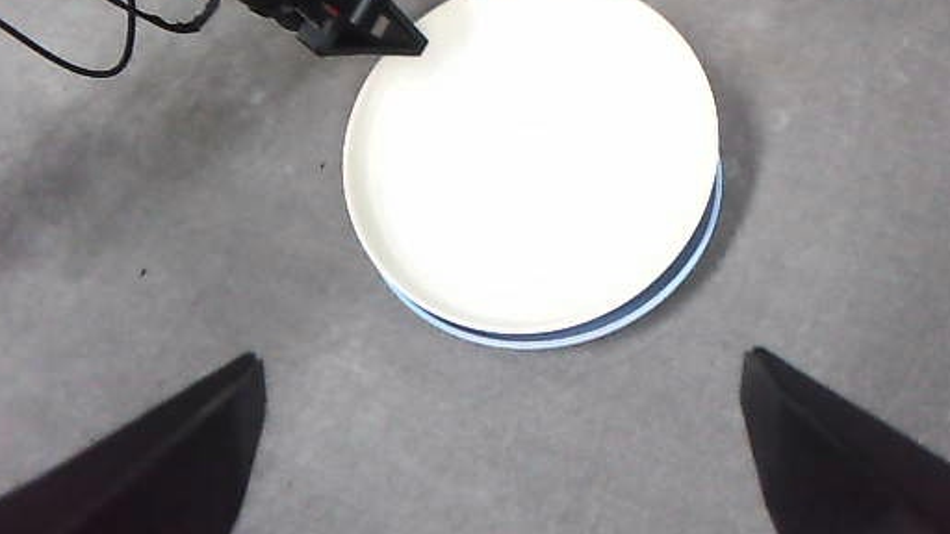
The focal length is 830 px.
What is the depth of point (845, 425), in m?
0.10
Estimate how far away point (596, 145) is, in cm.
46.1
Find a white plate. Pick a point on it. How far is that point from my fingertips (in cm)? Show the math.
Where the fingertips would meet: pixel (509, 378), depth: about 12.3 cm
White plate: pixel (531, 162), depth: about 46.5 cm
Ahead = object depth - fingertip depth = 46.5 - 12.3 = 34.2 cm
Right of the fingertips: about 1.5 cm
Down from the fingertips: about -3.8 cm
Distance = sqrt(ahead^2 + right^2 + down^2) = sqrt(34.2^2 + 1.5^2 + (-3.8)^2) = 34.4 cm
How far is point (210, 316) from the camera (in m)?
0.47
